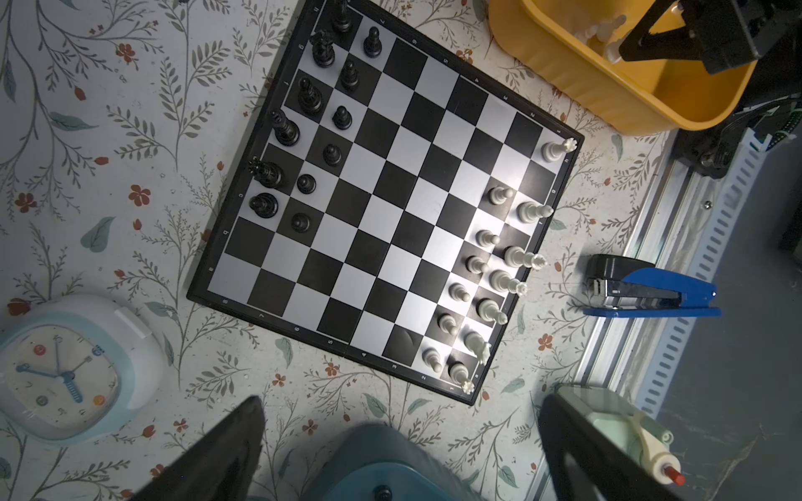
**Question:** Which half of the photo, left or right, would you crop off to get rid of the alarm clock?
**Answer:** left

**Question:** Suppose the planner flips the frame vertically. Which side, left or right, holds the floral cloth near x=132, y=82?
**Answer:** left

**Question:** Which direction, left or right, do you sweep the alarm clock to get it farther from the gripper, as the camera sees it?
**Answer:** left

